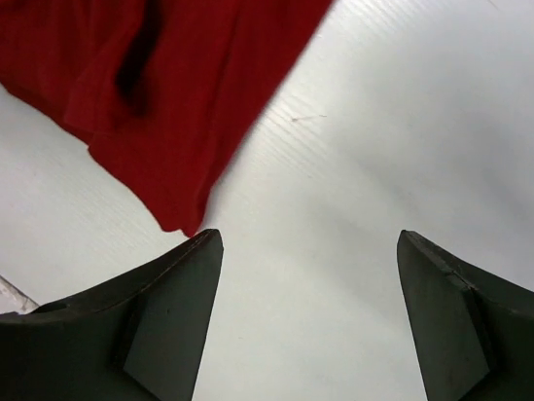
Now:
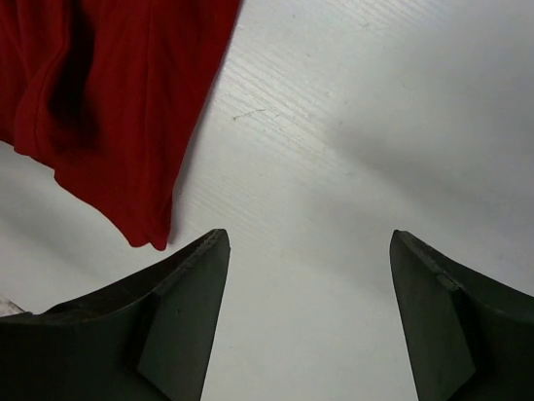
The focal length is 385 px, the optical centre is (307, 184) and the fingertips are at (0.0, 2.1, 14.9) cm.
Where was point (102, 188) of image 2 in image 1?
[142, 169]
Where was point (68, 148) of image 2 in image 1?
[123, 125]
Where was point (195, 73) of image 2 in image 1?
[268, 71]
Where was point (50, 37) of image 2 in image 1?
[123, 11]
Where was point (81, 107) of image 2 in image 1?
[137, 85]
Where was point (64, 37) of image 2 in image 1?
[138, 13]
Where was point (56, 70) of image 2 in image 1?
[127, 46]
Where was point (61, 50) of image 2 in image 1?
[133, 25]
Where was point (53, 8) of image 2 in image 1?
out of view
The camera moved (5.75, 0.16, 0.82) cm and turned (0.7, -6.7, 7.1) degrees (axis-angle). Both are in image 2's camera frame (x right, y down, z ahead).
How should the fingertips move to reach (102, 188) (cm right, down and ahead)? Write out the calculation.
In image 1: (142, 169)
Lens distortion: small
Corrected for the turn = (142, 169) rotated by (-0.7, 6.7, -7.1) degrees = (193, 191)
Shift in x = 193 − 102 = 91 px
Pixels from centre = 193 − 307 = -114 px
Depth = (focal length × move right − pixels from centre × move ahead) / shift = (385 × 5.75 − (-114) × 0.82) / 91 = (2213.75 − (-93.48)) / 91 = 2307.23 / 91 = 25.4 cm
Right of the camera = (x − centre x) × depth / focal length = (102 − 307) × 25.4 / 385 = -13.5 cm
Down from the camera = (y − centre y) × depth / focal length = (188 − 184) × 25.4 / 385 = 0.3 cm
Offset = (right, down, depth) − fingertips = (-13.5, 0.3, 25.4) − (0.0, 2.1, 14.9) = (-13.5, -1.8, 10.5) cm
Between the fingers? no
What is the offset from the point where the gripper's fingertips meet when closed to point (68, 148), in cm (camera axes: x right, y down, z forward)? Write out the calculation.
In image 1: (123, 125)
Lens distortion: small
Corrected for the turn = (123, 125) rotated by (-0.7, 6.7, -7.1) degrees = (171, 152)
Shift in x = 171 − 68 = 103 px
Pixels from centre = 171 − 307 = -136 px
Depth = (focal length × move right − pixels from centre × move ahead) / shift = (385 × 5.75 − (-136) × 0.82) / 103 = (2213.75 − (-111.52)) / 103 = 2325.27 / 103 = 22.6 cm
Right of the camera ≈ -14.3 cm
Down from the camera ≈ -2.1 cm
Offset = (right, down, depth) − fingertips = (-14.3, -2.1, 22.6) − (0.0, 2.1, 14.9) = (-14.3, -4.2, 7.7) cm
Between the fingers? no
